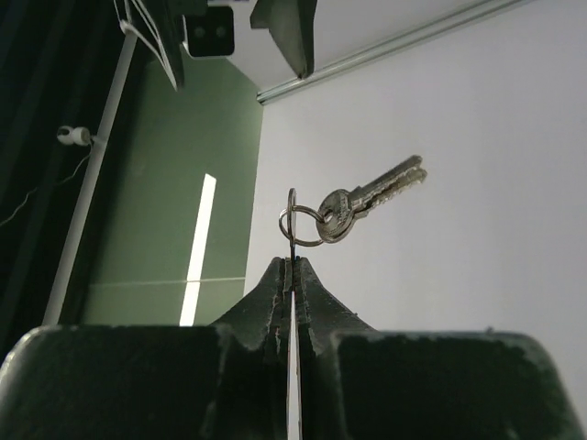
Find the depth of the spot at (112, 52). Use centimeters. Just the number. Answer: 224.5
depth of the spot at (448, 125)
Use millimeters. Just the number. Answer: 683
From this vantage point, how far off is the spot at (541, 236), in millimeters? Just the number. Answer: 535
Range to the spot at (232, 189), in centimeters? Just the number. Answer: 143.8
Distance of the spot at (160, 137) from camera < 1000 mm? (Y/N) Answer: N
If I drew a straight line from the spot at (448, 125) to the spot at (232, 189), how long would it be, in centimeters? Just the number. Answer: 93.0
